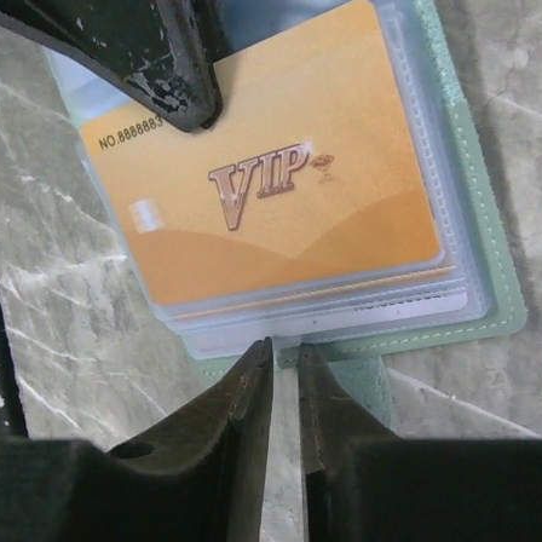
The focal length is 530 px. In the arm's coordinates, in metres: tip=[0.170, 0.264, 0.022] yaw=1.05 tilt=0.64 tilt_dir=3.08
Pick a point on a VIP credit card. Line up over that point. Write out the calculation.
VIP credit card: pixel (266, 202)
Going straight down, the gripper lands at: (298, 336)
Offset right in the picture: about 0.001 m
Offset up in the picture: about 0.044 m
Picture right, in the arm's axes = (cos(yaw), sin(yaw)) = (cos(1.05), sin(1.05)) = (0.498, 0.867)
Picture up, in the arm's axes = (-sin(yaw), cos(yaw)) = (-0.867, 0.498)
Move = offset right * picture right + offset up * picture up = 0.001 * (0.498, 0.867) + 0.044 * (-0.867, 0.498) = (-0.038, 0.023) m
Target = tip + move = (0.170, 0.264) + (-0.038, 0.023) = (0.132, 0.287) m
Length of the move = sqrt((-0.038)^2 + 0.023^2) = 0.044 m
Lined up to begin with (within 0.02 m)? 0.044 >= 0.02, so no
